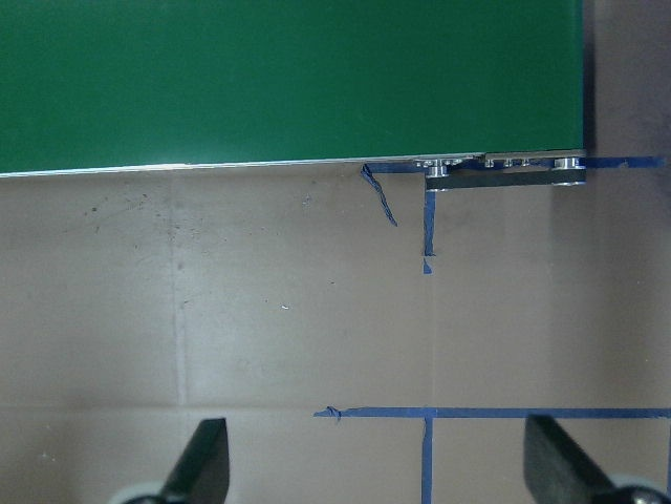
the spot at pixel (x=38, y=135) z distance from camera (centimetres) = 40.9
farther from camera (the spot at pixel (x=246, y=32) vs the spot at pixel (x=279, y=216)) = spot at pixel (x=279, y=216)
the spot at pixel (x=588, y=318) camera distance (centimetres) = 46.4
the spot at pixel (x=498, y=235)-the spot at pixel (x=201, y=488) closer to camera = spot at pixel (x=201, y=488)
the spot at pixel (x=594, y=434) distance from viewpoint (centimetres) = 47.2
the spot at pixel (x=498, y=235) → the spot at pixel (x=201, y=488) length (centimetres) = 39.8
